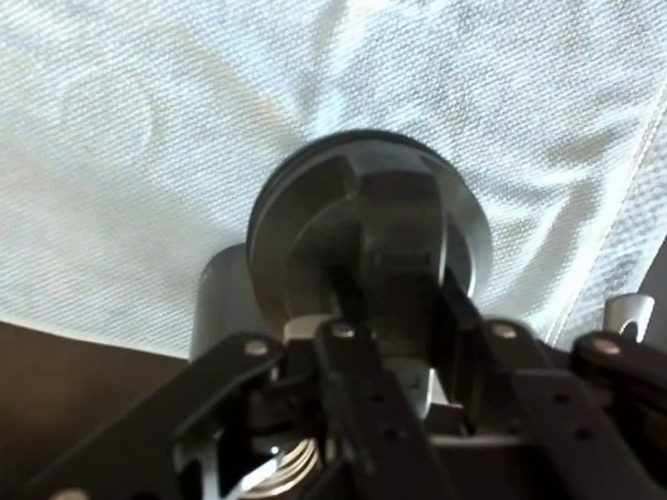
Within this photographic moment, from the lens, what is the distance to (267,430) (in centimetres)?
12.0

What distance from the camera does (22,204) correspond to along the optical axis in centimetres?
47.1

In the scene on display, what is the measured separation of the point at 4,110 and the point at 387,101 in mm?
297

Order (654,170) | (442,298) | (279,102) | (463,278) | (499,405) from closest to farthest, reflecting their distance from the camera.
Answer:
(499,405) → (442,298) → (463,278) → (279,102) → (654,170)

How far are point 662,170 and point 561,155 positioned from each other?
0.097m

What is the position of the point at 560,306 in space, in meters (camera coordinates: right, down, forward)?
(0.215, 0.054, 0.599)

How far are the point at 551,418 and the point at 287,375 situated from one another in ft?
0.161

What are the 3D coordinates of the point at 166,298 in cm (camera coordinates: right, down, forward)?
(-14.6, 4.3, 52.2)

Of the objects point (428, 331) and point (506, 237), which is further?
point (506, 237)

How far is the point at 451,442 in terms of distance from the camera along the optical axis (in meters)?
0.099

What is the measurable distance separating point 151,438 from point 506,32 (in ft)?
1.554

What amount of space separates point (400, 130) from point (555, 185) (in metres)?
0.150

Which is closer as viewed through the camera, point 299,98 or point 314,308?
point 314,308

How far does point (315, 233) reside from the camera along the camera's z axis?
6.56 inches

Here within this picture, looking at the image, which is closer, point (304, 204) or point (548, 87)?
point (304, 204)

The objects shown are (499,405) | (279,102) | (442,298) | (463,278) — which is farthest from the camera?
(279,102)

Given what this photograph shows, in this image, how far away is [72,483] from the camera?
0.271ft

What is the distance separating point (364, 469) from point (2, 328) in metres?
0.518

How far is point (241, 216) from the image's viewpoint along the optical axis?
1.664 feet

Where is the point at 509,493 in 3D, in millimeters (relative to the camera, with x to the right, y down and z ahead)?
(25, 35, 88)

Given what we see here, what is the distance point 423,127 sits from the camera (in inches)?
20.03

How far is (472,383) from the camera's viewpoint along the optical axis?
13.3 cm

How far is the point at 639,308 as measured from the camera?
1.616 ft
